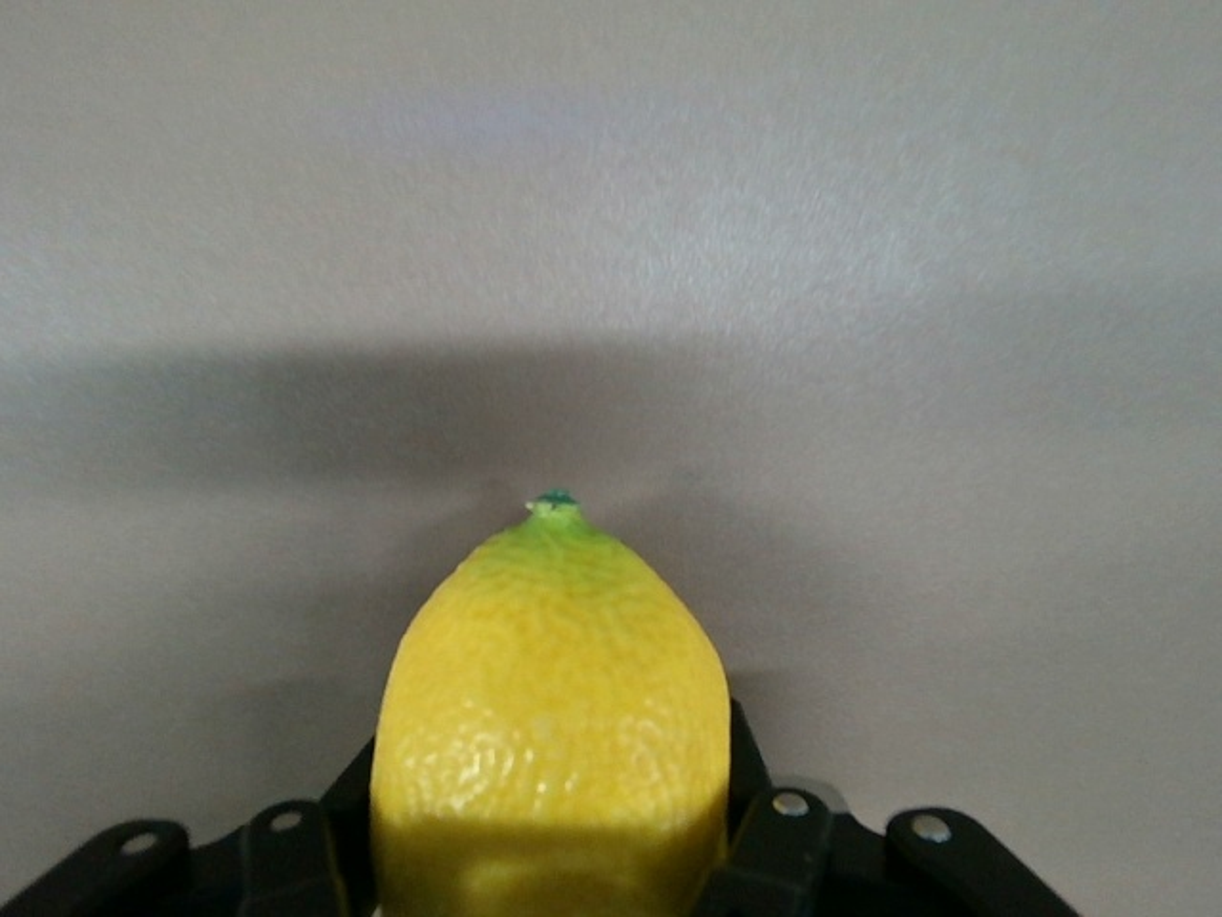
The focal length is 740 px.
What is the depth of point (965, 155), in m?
0.147
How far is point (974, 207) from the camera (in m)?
0.149
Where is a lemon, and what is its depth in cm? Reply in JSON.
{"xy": [548, 782], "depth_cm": 10.4}
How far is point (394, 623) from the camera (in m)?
0.163
